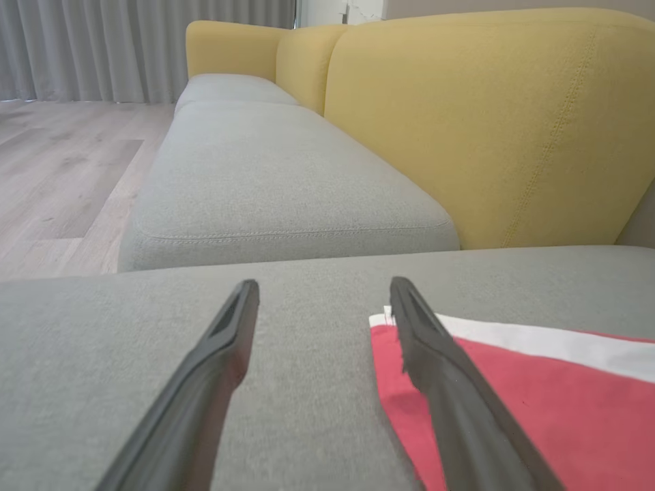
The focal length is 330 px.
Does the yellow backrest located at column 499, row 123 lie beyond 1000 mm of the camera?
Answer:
nope
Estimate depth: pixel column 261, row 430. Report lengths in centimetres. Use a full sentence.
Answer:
Pixel column 261, row 430 lies at roughly 18.1 cm from the camera.
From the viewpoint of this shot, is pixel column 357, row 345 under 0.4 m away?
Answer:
yep
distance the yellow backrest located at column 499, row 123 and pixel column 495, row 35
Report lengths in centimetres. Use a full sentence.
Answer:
The distance of the yellow backrest located at column 499, row 123 from pixel column 495, row 35 is about 17.0 cm.
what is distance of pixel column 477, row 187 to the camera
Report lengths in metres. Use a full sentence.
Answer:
Pixel column 477, row 187 is at a depth of 0.615 m.
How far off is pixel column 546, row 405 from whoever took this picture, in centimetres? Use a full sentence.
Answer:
From where the picture was taken, pixel column 546, row 405 is about 19.2 cm away.
